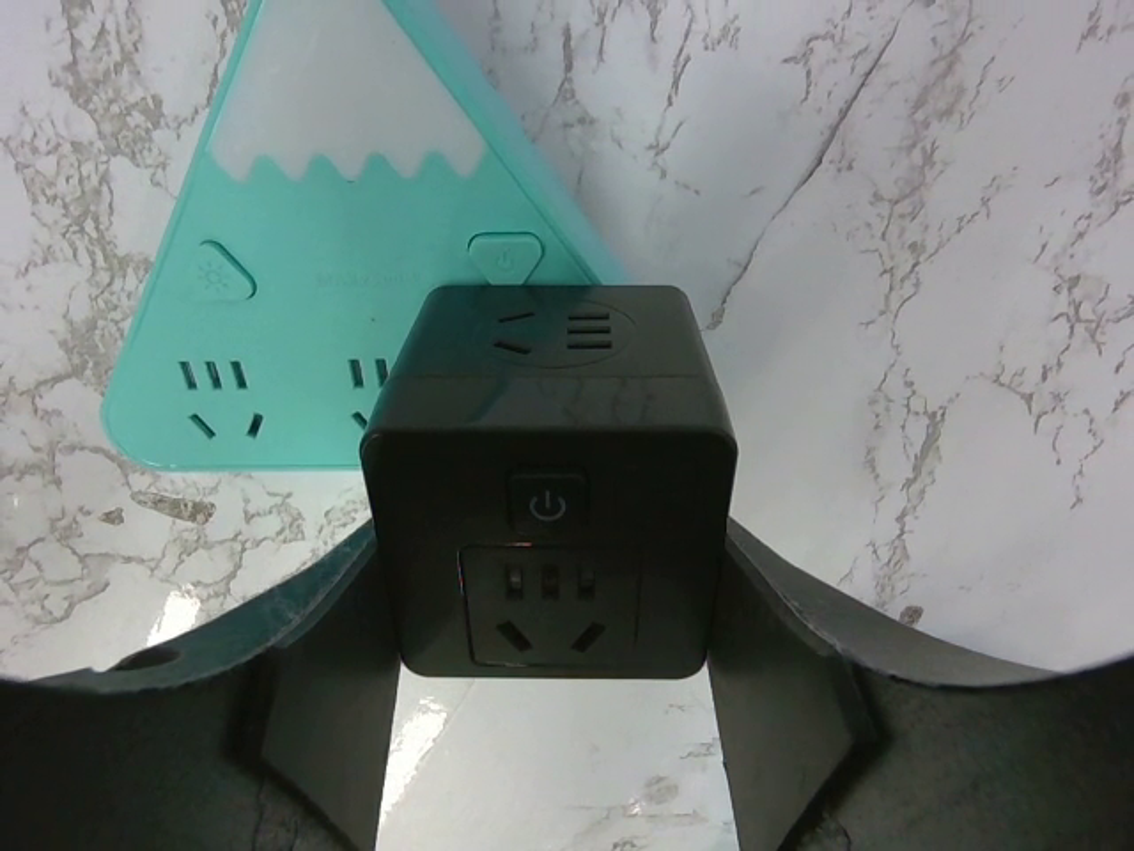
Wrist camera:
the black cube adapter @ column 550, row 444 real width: 6cm
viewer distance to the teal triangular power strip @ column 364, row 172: 14cm
